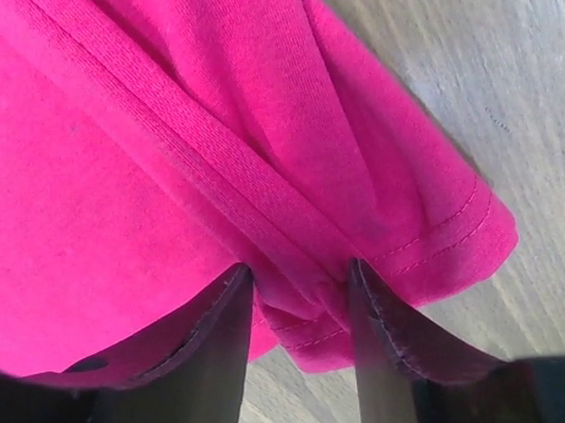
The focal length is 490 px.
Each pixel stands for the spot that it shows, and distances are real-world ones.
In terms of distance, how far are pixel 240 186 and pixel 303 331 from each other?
0.057 meters

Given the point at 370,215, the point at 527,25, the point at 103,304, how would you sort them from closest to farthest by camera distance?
the point at 527,25 < the point at 370,215 < the point at 103,304

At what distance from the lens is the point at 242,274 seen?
5.18 inches

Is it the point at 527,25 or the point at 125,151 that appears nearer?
the point at 527,25

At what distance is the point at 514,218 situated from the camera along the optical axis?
144mm

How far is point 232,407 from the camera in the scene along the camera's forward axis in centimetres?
11.3

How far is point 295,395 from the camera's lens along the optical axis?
0.196 metres

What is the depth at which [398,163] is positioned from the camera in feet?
0.442

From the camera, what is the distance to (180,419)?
7.4 cm

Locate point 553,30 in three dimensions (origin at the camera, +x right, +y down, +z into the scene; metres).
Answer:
(0.069, -0.046, 0.118)

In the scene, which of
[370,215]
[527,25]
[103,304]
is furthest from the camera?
[103,304]

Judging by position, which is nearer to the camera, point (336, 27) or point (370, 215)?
point (336, 27)

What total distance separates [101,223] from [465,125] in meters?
0.115

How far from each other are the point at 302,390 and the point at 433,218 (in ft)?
0.312

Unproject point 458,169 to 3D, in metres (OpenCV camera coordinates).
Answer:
(0.050, -0.012, 0.133)

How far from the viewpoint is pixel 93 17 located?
122 mm

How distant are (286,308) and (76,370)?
88 millimetres

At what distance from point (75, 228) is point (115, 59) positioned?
61 millimetres

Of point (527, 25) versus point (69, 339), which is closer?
point (527, 25)

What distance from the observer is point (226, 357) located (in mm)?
106

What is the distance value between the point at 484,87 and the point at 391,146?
0.029 m

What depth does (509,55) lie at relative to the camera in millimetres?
122

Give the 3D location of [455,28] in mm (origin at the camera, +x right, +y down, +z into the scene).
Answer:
(44, -46, 119)
